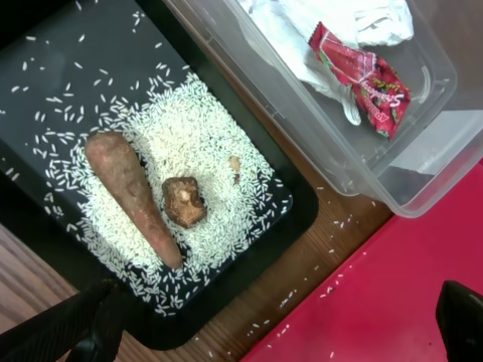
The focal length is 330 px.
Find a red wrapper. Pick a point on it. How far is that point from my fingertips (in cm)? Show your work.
Where the fingertips would meet: pixel (277, 297), depth ≈ 9.5 cm
Red wrapper: pixel (362, 70), depth ≈ 29.6 cm
Forward = object depth - fingertip depth = 29.6 - 9.5 = 20.1 cm
Right of the fingertips ≈ 7.5 cm
Down from the fingertips ≈ -13.5 cm
Distance = √(forward² + right² + down²) = √(20.1² + 7.5² + (-13.5)²) = 25.3 cm
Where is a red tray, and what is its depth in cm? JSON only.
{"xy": [474, 244], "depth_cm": 39.3}
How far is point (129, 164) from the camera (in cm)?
24.9
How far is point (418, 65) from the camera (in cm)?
34.0
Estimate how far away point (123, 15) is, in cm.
26.1
